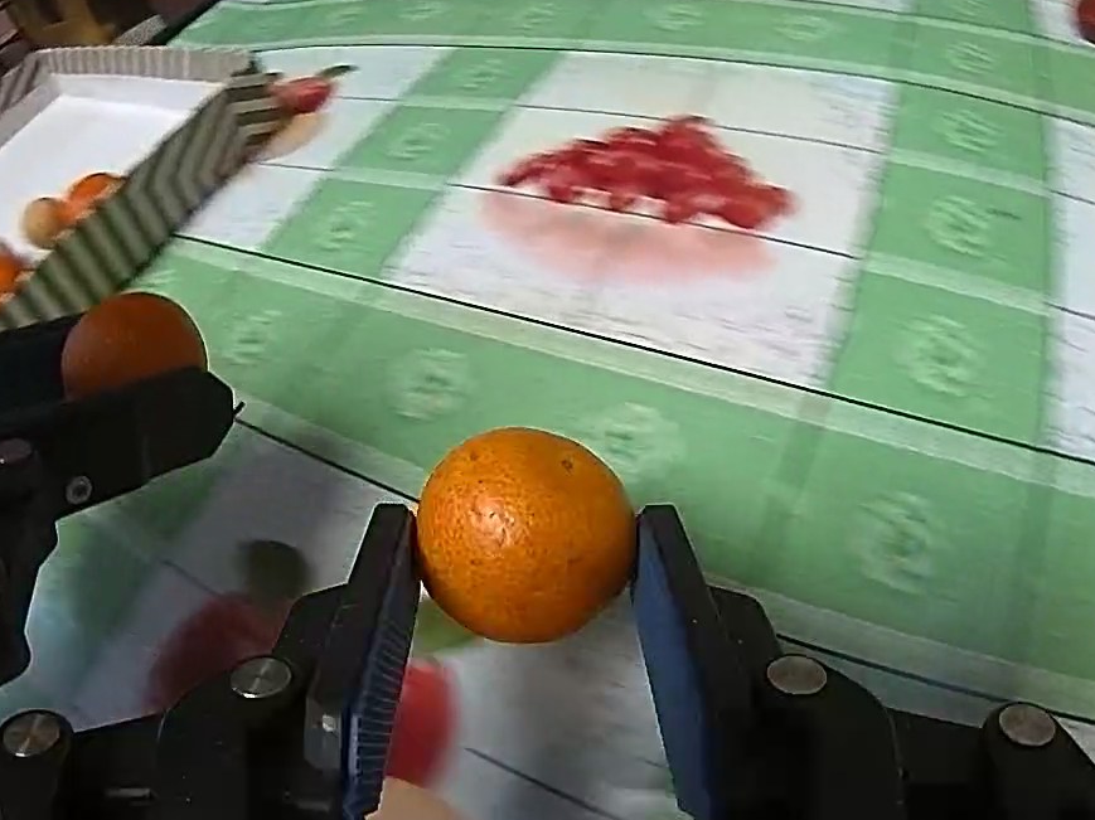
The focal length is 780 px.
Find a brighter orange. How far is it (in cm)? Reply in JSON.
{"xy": [528, 527], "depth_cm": 11.1}
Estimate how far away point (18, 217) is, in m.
0.34
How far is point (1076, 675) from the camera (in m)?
0.12
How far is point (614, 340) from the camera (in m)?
0.20
